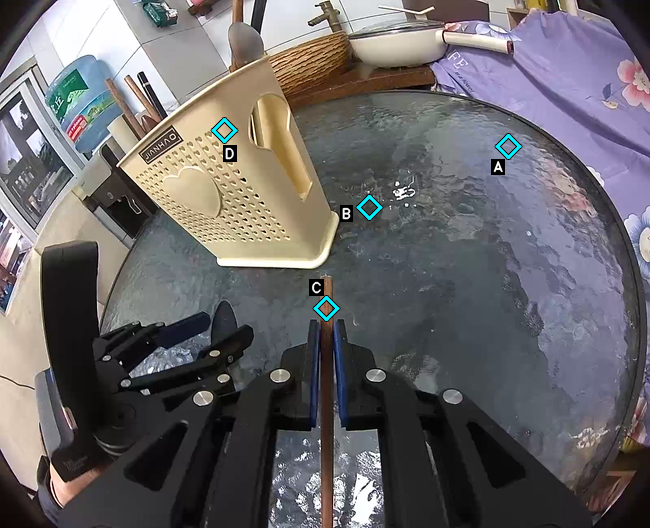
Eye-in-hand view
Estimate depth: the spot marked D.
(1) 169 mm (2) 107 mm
2
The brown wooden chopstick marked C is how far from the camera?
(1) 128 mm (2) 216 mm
1
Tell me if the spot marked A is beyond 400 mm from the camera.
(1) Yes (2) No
2
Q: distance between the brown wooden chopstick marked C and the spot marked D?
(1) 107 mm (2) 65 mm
1
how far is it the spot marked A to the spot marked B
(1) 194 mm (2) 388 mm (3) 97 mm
1
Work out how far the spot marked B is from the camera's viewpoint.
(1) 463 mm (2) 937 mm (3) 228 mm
3
